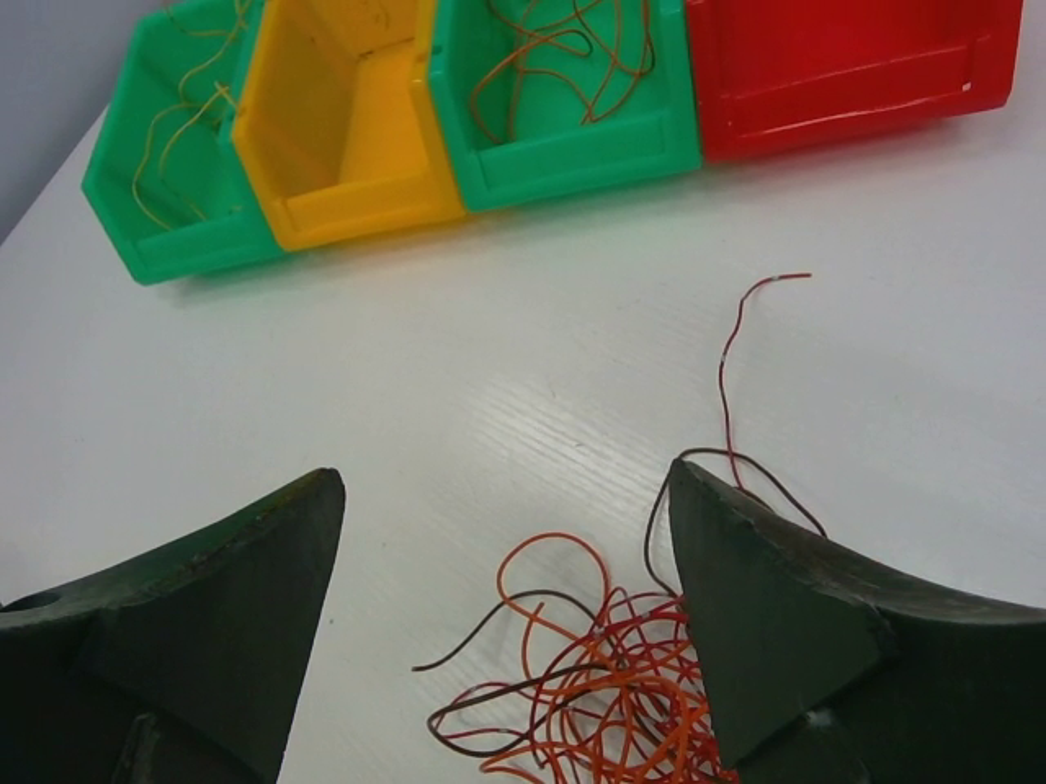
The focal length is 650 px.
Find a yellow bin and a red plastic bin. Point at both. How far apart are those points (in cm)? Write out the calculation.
Yellow bin: at (335, 131), depth ≈ 42.4 cm
Red plastic bin: at (754, 69), depth ≈ 33.1 cm
Gap in the image plane ≈ 24.4 cm
Depth gap = 42.4 − 33.1 = 9.3 cm
Total distance = √(gap in the image plane² + depth gap²) = √(24.4² + 9.3²) = 26.1 cm
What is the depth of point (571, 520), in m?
0.289
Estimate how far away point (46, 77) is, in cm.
55.6
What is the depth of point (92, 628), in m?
0.064
